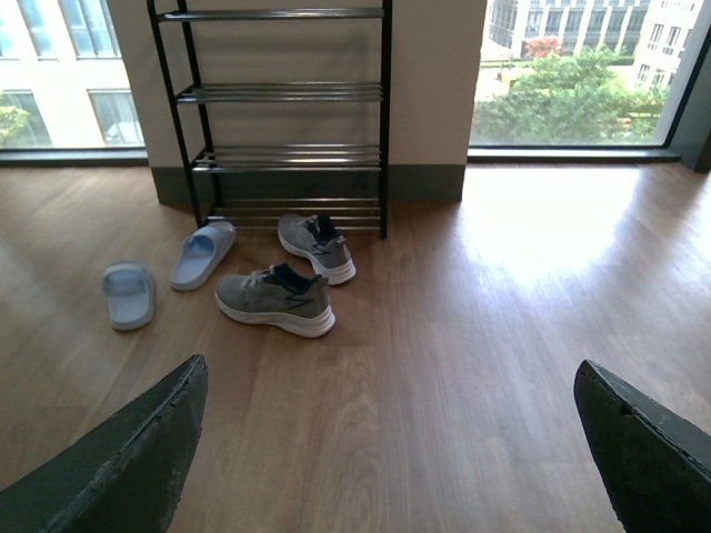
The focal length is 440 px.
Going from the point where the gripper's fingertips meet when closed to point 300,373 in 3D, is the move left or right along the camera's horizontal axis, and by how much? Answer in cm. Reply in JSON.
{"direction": "left", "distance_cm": 10.7}

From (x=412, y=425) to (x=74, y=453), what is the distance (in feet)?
2.261

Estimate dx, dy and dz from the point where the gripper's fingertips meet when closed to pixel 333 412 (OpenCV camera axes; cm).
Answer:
(-4.4, 21.0, 62.8)

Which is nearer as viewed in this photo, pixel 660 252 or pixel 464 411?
pixel 464 411

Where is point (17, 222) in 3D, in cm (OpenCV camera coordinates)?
(-98.7, -14.3, 127.7)

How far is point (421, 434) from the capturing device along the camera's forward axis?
692 mm

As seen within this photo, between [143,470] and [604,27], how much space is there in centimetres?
187.4

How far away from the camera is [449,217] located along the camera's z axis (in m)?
1.310

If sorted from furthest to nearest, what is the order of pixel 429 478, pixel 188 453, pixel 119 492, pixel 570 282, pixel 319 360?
1. pixel 570 282
2. pixel 319 360
3. pixel 429 478
4. pixel 188 453
5. pixel 119 492

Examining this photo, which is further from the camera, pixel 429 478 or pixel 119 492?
pixel 429 478

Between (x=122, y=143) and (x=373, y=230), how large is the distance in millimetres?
1127

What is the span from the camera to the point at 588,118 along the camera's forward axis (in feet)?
5.382

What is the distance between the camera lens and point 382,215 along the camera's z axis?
1.231m

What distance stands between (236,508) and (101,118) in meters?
1.613

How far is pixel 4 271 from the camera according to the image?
1.063 metres

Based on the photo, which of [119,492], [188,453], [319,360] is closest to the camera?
[119,492]

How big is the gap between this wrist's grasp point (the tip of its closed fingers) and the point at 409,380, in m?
0.709

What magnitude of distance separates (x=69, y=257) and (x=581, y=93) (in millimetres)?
1736

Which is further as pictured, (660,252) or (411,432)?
(660,252)

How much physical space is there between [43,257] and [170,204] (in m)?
0.381

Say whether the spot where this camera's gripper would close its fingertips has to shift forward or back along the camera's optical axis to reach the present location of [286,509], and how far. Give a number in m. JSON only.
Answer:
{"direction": "forward", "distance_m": 0.502}

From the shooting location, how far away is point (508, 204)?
4.510 feet

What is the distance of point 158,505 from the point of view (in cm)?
7.9

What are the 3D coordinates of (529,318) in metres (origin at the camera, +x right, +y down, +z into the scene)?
(0.362, 0.097, 0.919)

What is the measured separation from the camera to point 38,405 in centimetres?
73.5

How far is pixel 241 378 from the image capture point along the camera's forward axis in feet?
2.588

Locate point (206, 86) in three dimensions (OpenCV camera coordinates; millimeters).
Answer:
(-404, -502, 1187)
